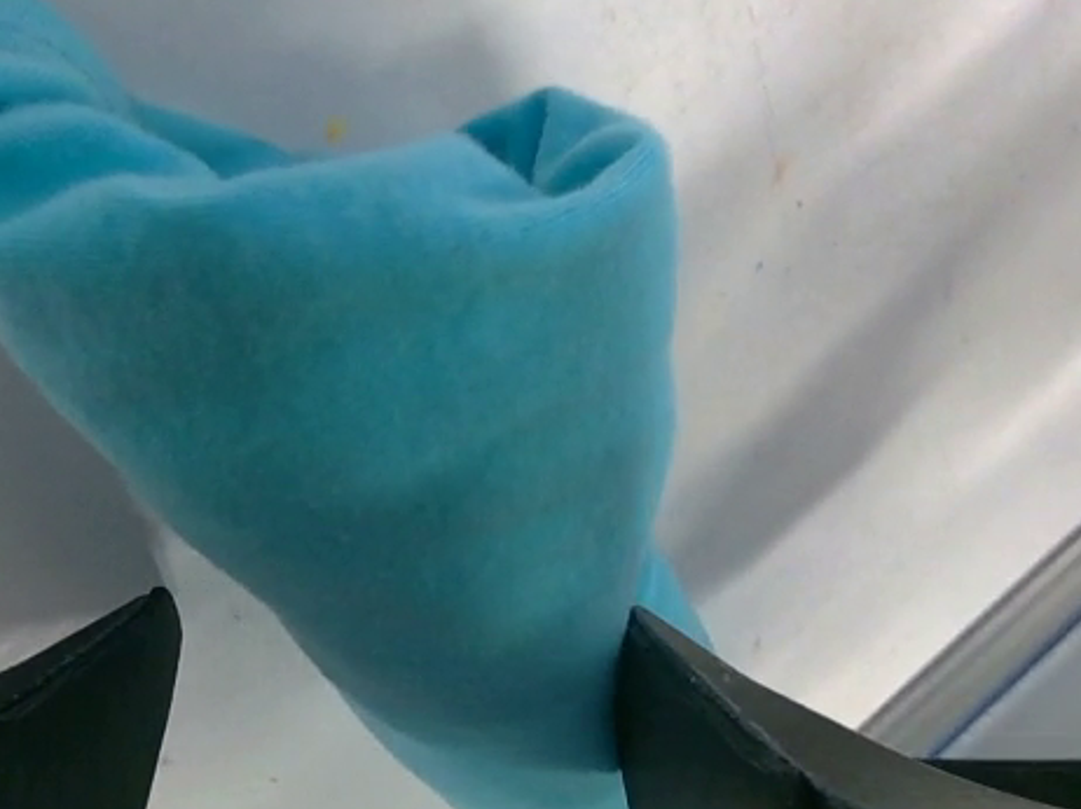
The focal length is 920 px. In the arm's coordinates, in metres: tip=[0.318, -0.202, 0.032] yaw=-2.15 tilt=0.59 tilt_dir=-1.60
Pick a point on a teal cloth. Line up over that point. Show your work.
Teal cloth: pixel (375, 372)
Spot straight below the gripper: (390, 622)
Error right in the picture ≈ -0.014 m
Error up in the picture ≈ 0.058 m
Picture right, in the arm's axes = (cos(yaw), sin(yaw)) = (cos(-2.15), sin(-2.15)) = (-0.547, -0.837)
Picture up, in the arm's axes = (-sin(yaw), cos(yaw)) = (0.837, -0.547)
Move = error right · picture right + error up · picture up = -0.014 · (-0.547, -0.837) + 0.058 · (0.837, -0.547) = (0.056, -0.020) m
New position = tip + move = (0.318, -0.202) + (0.056, -0.020) = (0.374, -0.222) m
Distance to move = √(0.056² + (-0.020)²) = 0.059 m
Lined up already (within 0.02 m)? 0.059 ≥ 0.02, so no
